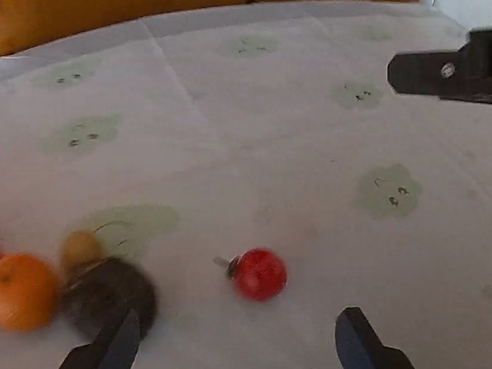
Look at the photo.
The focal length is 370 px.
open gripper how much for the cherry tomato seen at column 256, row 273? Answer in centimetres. About 2.7 centimetres, judging by the image.
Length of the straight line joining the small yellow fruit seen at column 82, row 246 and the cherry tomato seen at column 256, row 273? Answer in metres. Around 0.090 metres.
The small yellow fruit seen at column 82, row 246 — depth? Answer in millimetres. Close to 176 millimetres.
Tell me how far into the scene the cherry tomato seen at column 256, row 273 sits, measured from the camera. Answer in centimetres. It's about 17.3 centimetres away.
